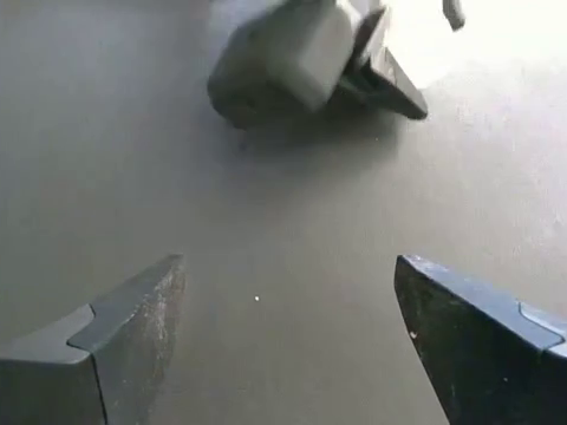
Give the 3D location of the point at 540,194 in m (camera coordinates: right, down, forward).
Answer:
(0.149, -0.011, 0.230)

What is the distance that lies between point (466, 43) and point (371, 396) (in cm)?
23.6

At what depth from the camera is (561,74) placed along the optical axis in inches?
10.77

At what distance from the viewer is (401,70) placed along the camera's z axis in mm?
189

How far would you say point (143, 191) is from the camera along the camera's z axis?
18.5 cm

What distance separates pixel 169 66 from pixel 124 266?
11.6cm

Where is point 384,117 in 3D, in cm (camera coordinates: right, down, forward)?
(5.9, -5.6, 23.0)

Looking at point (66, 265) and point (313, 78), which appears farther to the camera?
point (66, 265)

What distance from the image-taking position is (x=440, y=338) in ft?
0.289

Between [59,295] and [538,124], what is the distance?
288mm

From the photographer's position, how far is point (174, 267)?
3.84 inches

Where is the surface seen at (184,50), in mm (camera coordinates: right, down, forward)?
(-58, -95, 222)

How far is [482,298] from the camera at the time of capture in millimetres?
79

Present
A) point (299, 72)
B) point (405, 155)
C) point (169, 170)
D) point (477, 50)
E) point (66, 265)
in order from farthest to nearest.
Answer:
1. point (477, 50)
2. point (405, 155)
3. point (169, 170)
4. point (66, 265)
5. point (299, 72)

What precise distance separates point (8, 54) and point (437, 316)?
24.0 centimetres

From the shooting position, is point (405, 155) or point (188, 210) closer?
point (188, 210)

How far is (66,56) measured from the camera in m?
0.205

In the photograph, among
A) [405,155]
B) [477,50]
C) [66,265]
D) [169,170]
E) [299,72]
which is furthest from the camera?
[477,50]

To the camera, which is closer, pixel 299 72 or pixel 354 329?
pixel 299 72

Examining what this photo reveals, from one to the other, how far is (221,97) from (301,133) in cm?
7.6

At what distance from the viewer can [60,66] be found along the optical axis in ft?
0.663

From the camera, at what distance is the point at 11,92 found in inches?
7.52

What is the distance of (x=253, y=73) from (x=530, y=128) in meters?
0.205
